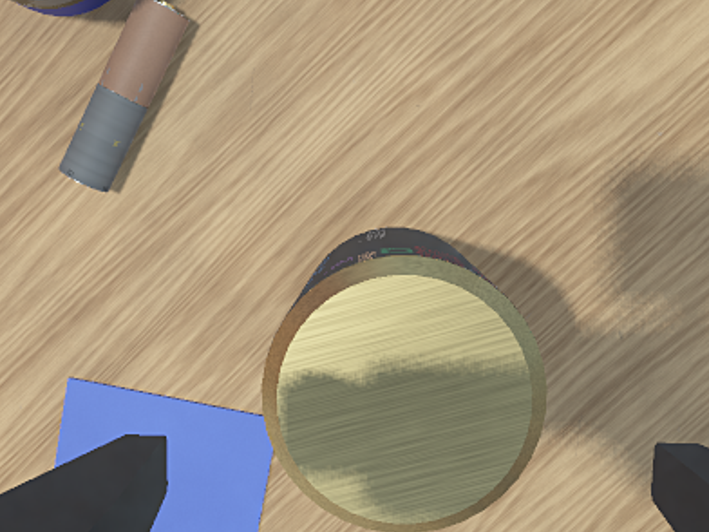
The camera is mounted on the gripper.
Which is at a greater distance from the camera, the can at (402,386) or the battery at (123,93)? The farther one is the battery.
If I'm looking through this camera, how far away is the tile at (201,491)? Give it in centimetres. Somewhere near 33.7 cm.
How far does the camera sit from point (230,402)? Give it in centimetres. 33.6 cm.
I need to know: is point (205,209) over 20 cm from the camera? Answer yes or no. Yes.
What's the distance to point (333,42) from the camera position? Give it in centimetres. It's about 32.3 cm away.
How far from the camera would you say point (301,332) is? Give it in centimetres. 20.9 cm.
